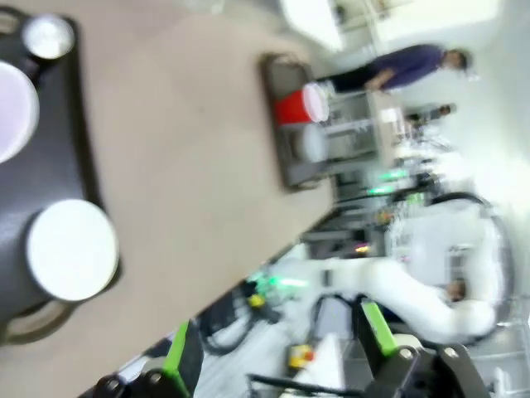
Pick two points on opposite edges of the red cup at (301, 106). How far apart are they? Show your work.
True size ≈ 8.5 cm
Opposite edges: (300, 89), (302, 122)
Apparent size = √((302 − 300)² + (122 − 89)²) = 33 px
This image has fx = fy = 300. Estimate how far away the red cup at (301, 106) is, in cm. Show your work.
Depth = focal length × true size / apparent size = 300 × 8.5 / 33 = 77.3 cm
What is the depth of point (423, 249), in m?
2.19
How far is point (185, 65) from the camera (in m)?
0.52
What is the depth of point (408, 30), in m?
2.92
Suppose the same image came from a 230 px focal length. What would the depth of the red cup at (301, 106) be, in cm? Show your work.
Depth = focal length × true size / apparent size = 230 × 8.5 / 33 = 59.2 cm
